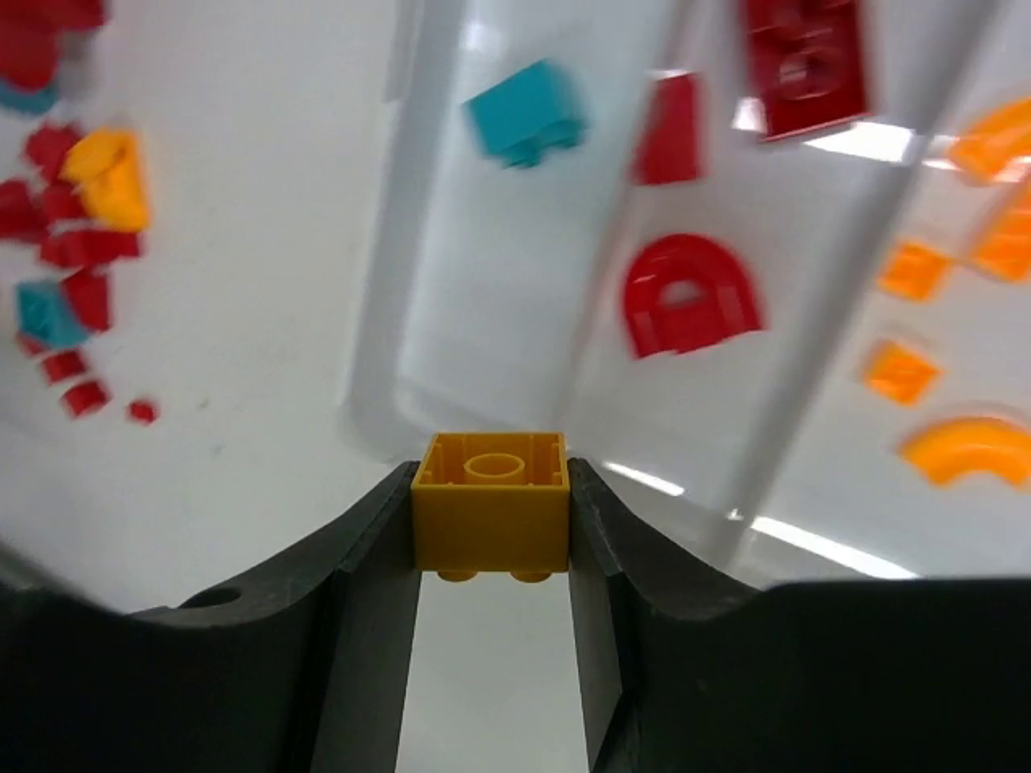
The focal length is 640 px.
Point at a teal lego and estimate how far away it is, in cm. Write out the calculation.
Location: (525, 110)
Endpoints: (477, 141), (577, 93)
Apparent size = sqrt((577 - 477)^2 + (141 - 93)^2) = 111 px
Physical size ≈ 3.7 cm
Depth = focal length * physical size / apparent size = 640 * 3.7 / 111 = 21.3 cm
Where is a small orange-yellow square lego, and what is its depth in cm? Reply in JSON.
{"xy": [490, 503], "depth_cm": 12.5}
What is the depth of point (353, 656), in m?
0.080
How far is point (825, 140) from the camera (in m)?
0.199
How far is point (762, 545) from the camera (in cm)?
24.9
